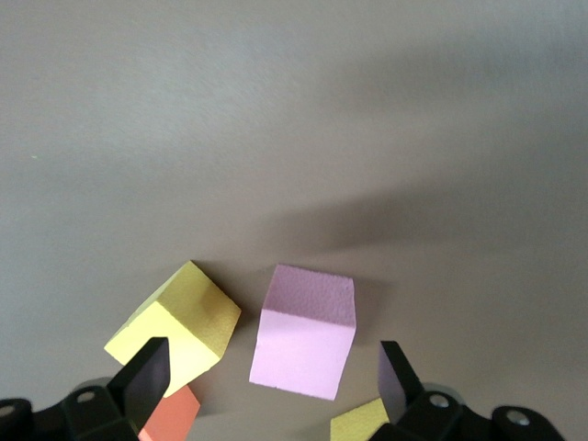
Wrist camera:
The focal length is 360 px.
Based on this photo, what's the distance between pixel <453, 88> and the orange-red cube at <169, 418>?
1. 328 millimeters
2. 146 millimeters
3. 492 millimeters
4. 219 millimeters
1.

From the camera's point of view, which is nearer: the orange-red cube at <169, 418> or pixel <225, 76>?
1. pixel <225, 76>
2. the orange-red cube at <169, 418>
1.

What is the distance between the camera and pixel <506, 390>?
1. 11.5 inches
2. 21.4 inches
1.

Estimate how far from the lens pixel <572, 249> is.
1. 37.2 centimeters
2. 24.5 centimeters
2.

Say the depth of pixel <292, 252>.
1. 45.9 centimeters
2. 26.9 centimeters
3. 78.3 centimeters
2.

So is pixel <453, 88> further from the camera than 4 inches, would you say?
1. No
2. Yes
2.

